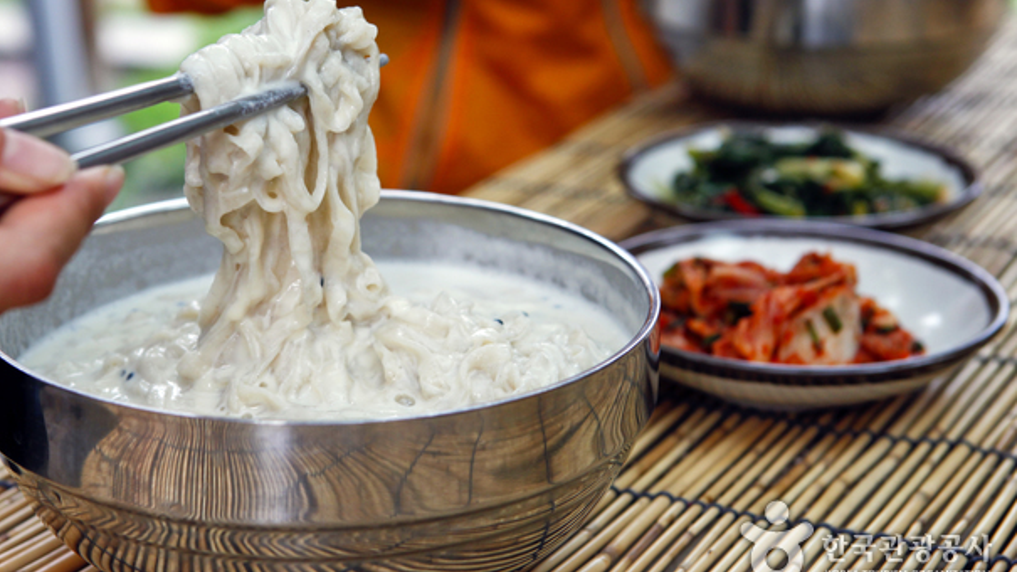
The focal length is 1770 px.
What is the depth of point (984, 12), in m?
0.75
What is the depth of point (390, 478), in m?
0.40
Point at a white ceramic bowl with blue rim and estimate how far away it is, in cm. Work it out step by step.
Pixel: (876, 145)
Edge pixels: (624, 162), (977, 175)
Size in the image = √((977 − 624)² + (175 − 162)²) = 353 px
Actual size ≈ 14.2 cm
Depth = focal length × actual size / size in the image = 1770 × 14.2 / 353 = 71.2 cm
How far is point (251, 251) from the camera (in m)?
0.48
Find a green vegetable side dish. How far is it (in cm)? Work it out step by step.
Pixel: (795, 179)
Edge pixels: (678, 175), (947, 192)
Size in the image = √((947 − 678)² + (192 − 175)²) = 270 px
Actual size ≈ 10.4 cm
Depth = focal length × actual size / size in the image = 1770 × 10.4 / 270 = 68.2 cm
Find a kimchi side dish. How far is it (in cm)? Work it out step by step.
Pixel: (777, 313)
Edge pixels: (663, 300), (922, 347)
Size in the image = √((922 − 663)² + (347 − 300)²) = 263 px
Actual size ≈ 8.1 cm
Depth = focal length × actual size / size in the image = 1770 × 8.1 / 263 = 54.5 cm
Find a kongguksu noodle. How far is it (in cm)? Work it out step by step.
Pixel: (310, 259)
Edge pixels: (219, 42), (380, 416)
Size in the image = √((380 − 219)² + (416 − 42)²) = 407 px
Actual size ≈ 10.8 cm
Depth = focal length × actual size / size in the image = 1770 × 10.8 / 407 = 47.0 cm
